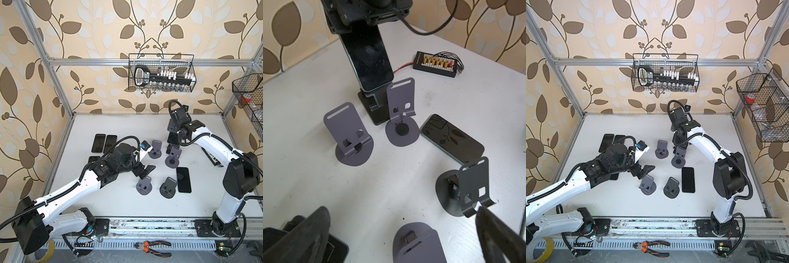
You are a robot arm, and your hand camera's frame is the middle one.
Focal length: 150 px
Query: Need to know: does aligning with the dark phone at column 372, row 61 require a leftward move of the jaws? (Y/N)
Result: Y.
Query: How far must I push the gripper forward so the fingertips line up with the dark phone at column 372, row 61? (in centimetres)
Result: 23.5
Query: image from the wrist: is it up or down to get on the dark phone at column 372, row 61
Result: up
